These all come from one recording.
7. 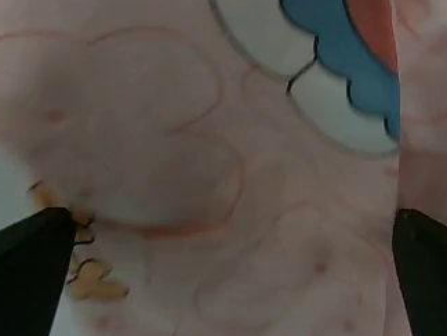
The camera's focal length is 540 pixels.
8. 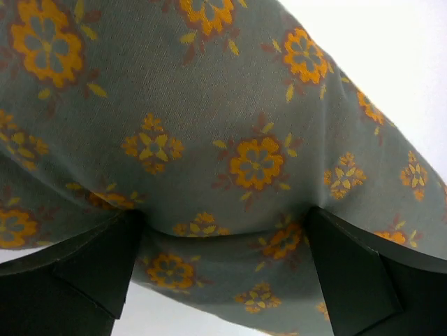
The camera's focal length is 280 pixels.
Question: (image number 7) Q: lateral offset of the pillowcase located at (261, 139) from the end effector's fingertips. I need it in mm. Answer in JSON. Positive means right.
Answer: {"right_mm": 9}

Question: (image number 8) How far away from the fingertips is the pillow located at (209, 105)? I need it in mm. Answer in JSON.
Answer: {"answer_mm": 64}

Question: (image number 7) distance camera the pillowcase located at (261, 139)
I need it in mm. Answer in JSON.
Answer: {"answer_mm": 140}

